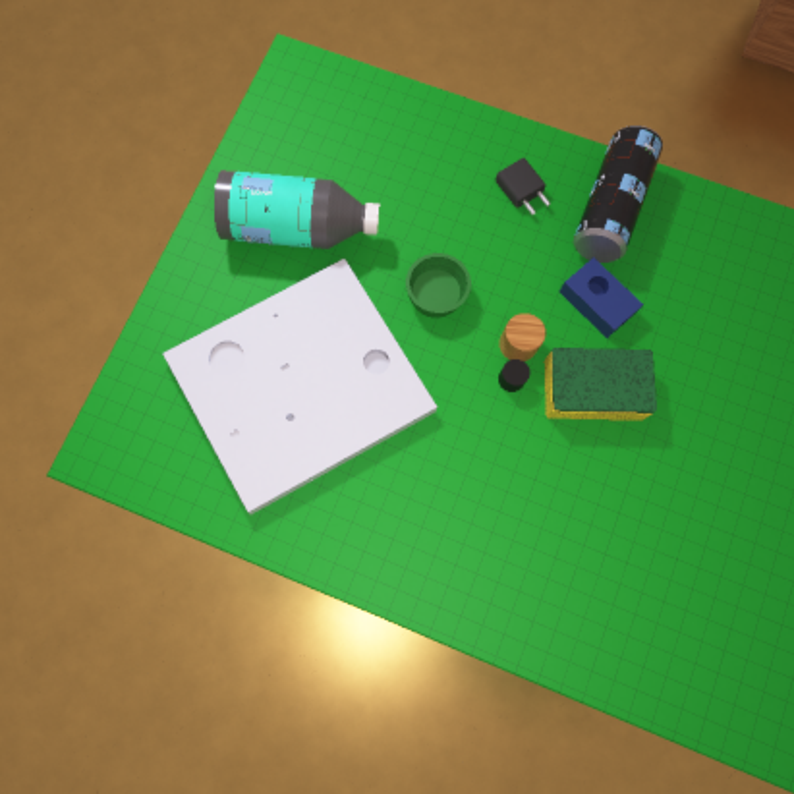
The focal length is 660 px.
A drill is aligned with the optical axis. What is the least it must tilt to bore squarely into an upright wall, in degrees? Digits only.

72

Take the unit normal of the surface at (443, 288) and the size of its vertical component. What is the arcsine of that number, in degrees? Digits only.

90

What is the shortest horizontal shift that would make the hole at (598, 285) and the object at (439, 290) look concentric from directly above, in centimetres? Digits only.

16.2

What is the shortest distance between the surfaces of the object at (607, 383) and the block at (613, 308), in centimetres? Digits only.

2.4

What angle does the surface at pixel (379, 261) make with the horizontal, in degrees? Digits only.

0

